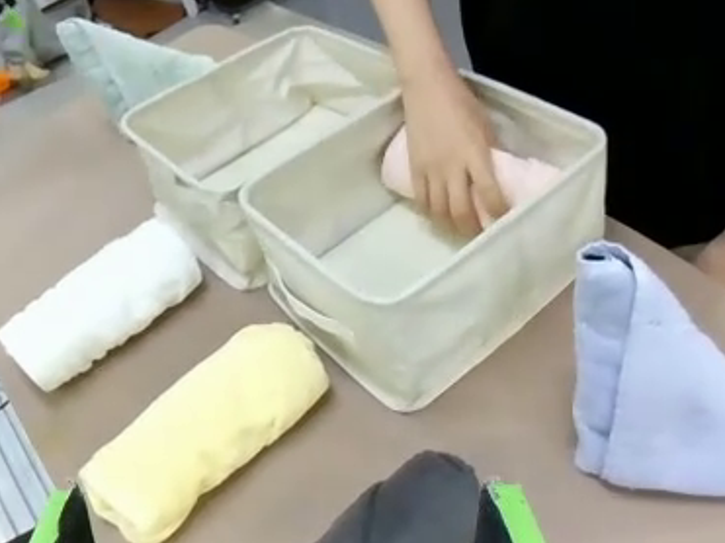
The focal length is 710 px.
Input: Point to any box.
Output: x=206, y=219
